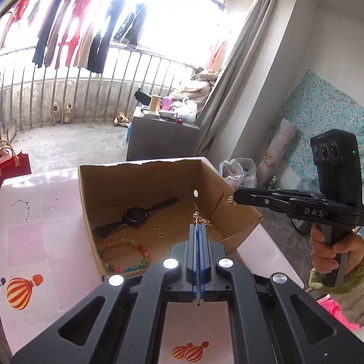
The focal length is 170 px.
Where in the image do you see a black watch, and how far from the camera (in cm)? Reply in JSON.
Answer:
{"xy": [135, 216], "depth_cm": 37.8}

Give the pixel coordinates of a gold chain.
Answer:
(196, 216)

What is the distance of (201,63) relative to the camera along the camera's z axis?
229.3cm

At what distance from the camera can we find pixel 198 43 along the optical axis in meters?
2.046

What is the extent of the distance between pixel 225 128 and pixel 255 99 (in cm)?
48.2

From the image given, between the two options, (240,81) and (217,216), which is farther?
(240,81)

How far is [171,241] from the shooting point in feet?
1.206

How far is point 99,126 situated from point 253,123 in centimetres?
193.2

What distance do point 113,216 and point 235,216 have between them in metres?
0.285

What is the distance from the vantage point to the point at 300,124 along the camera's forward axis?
163.0 centimetres

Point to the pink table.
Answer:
(26, 224)

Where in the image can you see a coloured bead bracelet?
[126, 256]

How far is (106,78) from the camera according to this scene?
186.5 centimetres

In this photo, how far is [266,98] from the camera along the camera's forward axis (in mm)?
1517

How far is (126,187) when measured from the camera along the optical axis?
0.383 meters

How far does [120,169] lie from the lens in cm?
34.7

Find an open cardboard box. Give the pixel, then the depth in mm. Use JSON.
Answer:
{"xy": [149, 179], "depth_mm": 409}

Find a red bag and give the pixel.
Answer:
[6,168]

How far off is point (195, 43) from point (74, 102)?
6.446 feet

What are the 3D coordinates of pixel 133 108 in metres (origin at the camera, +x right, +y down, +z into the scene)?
(-0.742, -1.103, 2.355)

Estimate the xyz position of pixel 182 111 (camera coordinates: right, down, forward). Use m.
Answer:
(0.000, -0.677, 1.568)

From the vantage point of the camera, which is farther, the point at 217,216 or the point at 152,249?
the point at 217,216

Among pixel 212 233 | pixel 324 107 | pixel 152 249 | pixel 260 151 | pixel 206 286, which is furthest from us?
pixel 260 151
